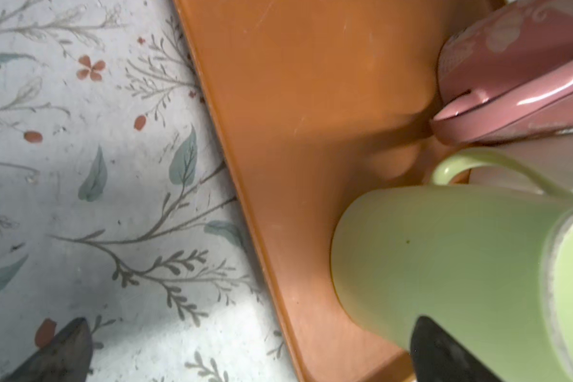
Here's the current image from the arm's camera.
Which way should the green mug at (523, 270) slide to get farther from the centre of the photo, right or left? Right
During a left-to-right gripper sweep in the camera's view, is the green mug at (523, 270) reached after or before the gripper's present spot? After
